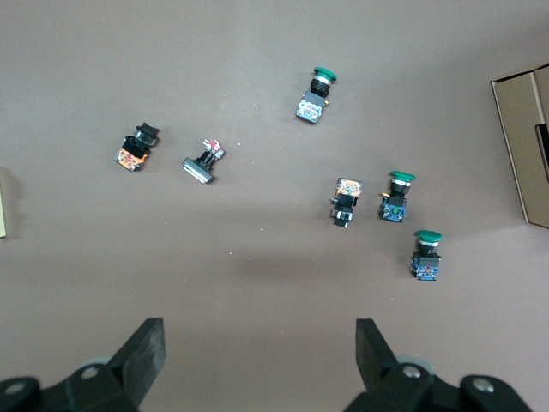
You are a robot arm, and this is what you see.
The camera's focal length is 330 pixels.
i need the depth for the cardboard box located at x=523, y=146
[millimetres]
494 millimetres
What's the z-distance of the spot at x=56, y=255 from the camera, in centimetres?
57.1 centimetres
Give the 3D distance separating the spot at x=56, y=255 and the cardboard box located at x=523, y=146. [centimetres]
77.8 centimetres
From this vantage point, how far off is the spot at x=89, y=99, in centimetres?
52.9 centimetres
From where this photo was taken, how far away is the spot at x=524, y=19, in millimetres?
501 millimetres
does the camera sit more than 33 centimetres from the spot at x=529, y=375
yep
